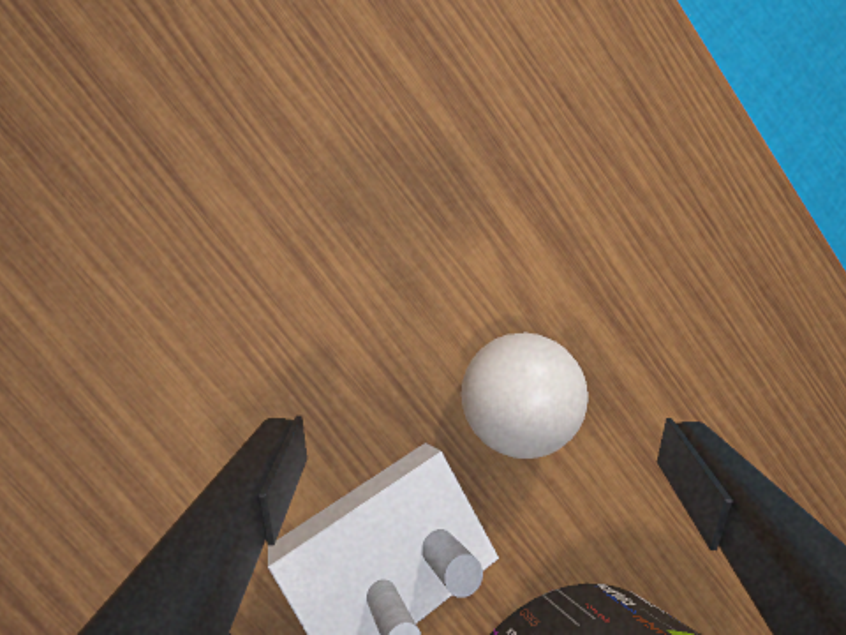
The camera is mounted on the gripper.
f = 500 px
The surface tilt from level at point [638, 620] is 89°.
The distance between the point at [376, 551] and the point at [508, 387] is 0.066 metres.
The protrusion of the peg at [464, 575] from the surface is 0.022 metres.
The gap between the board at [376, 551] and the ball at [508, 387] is 0.013 metres.
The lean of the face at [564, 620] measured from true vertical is 1°.
